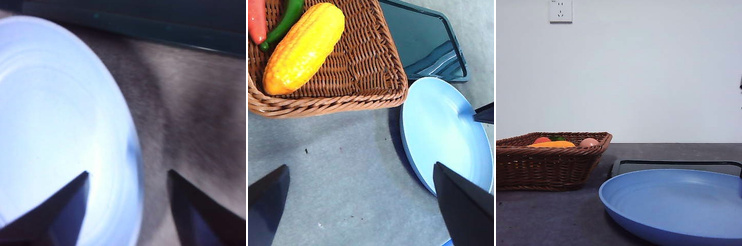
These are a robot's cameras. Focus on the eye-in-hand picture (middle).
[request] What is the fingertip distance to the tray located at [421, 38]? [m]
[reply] 0.43 m
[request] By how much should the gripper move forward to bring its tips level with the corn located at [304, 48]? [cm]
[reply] 15 cm
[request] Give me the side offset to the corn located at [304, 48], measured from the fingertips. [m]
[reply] left: 0.06 m
